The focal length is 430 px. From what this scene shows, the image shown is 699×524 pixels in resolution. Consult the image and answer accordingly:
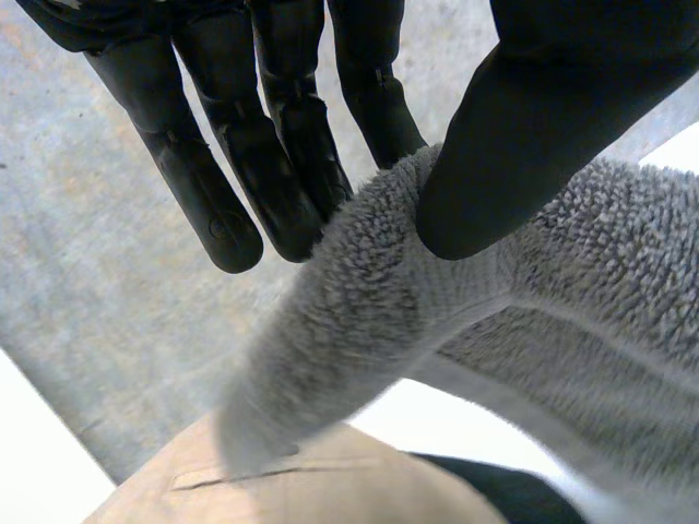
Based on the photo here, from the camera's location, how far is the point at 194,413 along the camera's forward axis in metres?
0.596

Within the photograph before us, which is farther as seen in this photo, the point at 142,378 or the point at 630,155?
the point at 630,155

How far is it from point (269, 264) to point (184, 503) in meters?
0.403

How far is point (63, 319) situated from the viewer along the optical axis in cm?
52.6

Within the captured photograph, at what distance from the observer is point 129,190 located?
1.716 feet

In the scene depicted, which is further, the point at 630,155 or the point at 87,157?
the point at 630,155

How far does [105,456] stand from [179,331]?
0.650 ft

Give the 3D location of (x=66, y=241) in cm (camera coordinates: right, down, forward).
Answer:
(-34.2, -2.9, 51.1)

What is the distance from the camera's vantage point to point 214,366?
595 millimetres

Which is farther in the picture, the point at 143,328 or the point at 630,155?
the point at 630,155

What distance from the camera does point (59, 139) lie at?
1.611 feet

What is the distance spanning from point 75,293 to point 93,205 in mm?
111

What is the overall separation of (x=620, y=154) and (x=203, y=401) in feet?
2.740

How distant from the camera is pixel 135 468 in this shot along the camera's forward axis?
58.6cm

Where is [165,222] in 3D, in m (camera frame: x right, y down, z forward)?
(-0.235, -0.055, 0.544)

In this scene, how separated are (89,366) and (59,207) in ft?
0.662

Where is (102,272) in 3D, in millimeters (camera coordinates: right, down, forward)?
(-309, 8, 529)

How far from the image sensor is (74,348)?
1.757 ft

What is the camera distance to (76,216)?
0.510m

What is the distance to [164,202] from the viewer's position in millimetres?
539

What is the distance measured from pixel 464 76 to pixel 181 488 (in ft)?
2.128
